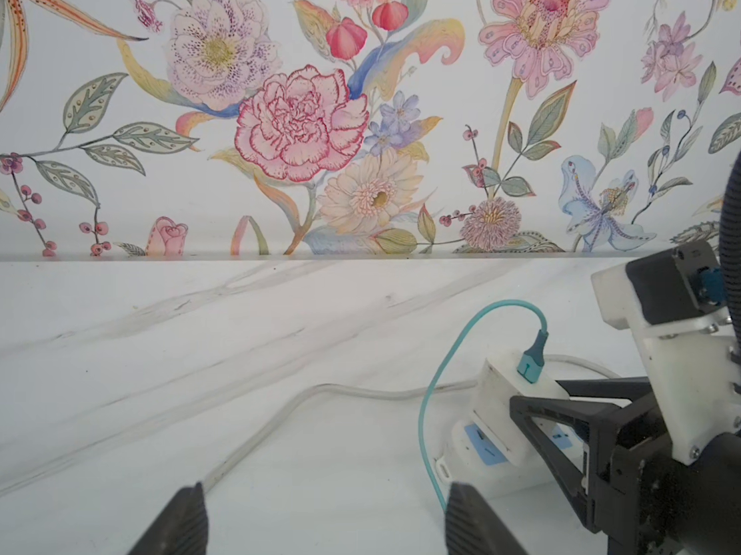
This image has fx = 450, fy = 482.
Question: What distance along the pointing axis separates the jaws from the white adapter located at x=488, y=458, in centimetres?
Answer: 17.5 centimetres along the approach axis.

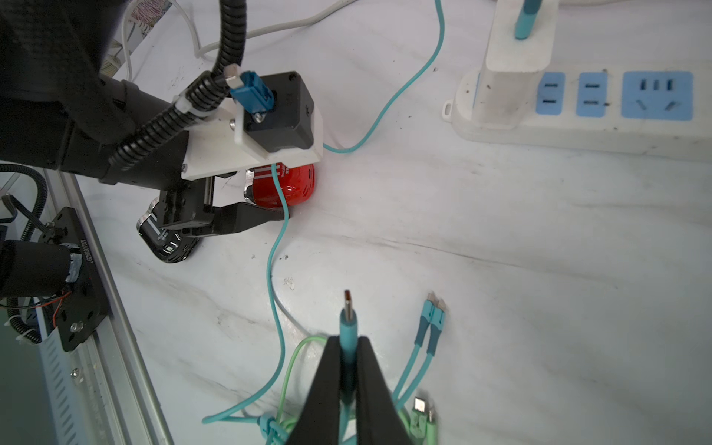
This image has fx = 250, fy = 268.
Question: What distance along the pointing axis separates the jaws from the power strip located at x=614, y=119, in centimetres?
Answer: 11.3 centimetres along the approach axis.

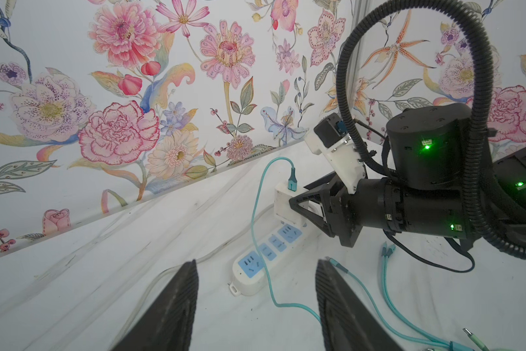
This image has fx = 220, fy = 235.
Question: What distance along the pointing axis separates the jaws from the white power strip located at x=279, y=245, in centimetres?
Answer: 20.7 centimetres along the approach axis.

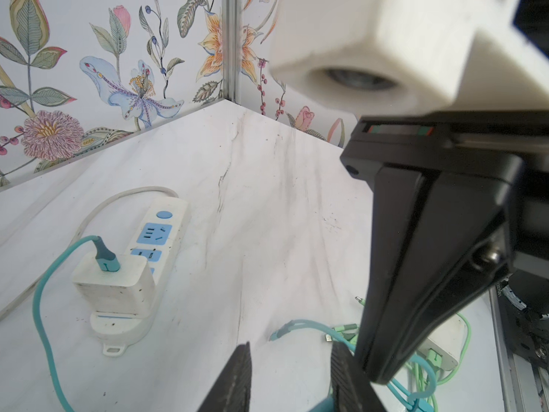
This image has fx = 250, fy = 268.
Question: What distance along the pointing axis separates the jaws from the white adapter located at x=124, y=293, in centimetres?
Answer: 10.7 centimetres along the approach axis.

